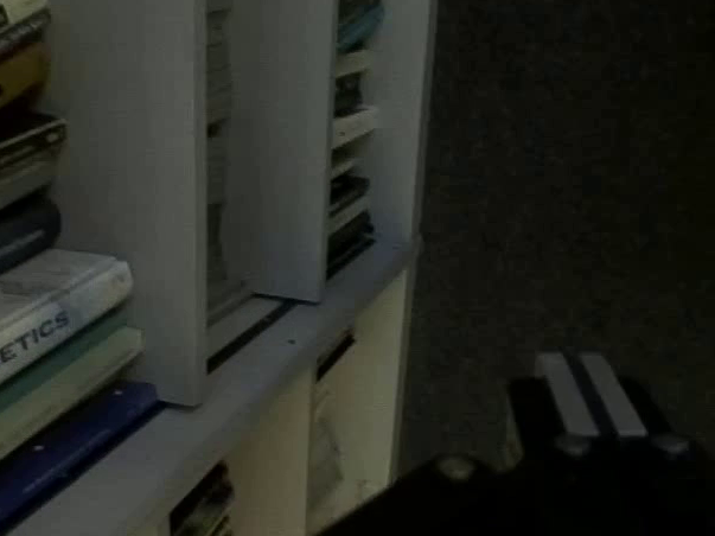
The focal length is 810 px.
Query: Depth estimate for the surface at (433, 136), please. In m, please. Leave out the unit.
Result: 1.44
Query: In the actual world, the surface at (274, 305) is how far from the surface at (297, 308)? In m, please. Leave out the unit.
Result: 0.03
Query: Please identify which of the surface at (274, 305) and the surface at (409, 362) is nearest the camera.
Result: surface at (274, 305)
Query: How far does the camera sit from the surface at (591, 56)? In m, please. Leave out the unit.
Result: 1.33
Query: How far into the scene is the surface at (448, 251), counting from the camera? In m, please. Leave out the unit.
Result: 1.48
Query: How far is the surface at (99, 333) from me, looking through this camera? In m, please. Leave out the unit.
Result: 0.72
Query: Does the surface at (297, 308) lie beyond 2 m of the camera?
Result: no
